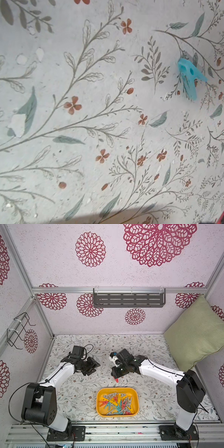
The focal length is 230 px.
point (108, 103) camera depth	212mm
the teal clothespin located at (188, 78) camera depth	254mm
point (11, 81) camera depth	163mm
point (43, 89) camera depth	176mm
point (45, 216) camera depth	216mm
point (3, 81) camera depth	161mm
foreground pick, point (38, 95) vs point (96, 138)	point (38, 95)
